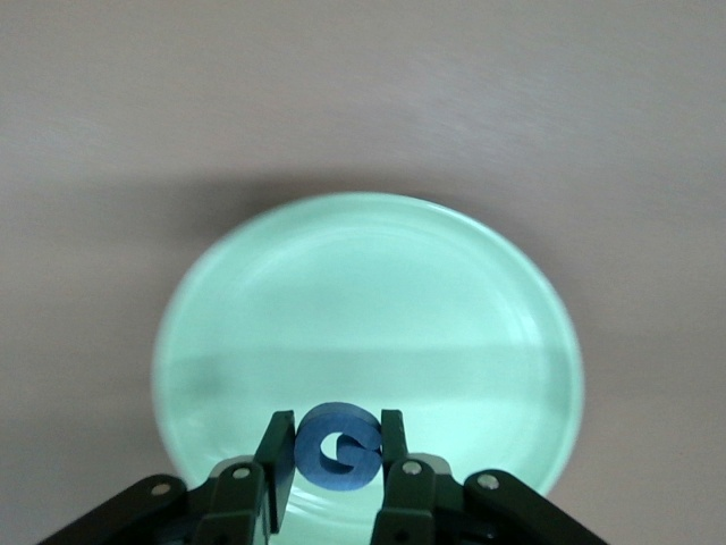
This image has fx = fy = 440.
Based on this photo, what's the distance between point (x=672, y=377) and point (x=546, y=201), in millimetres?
114 mm
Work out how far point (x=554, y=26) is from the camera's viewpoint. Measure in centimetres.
18.4 cm
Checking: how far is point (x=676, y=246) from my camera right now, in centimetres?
20.5 cm
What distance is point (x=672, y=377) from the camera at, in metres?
0.221 m
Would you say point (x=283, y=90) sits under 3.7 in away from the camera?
Nope
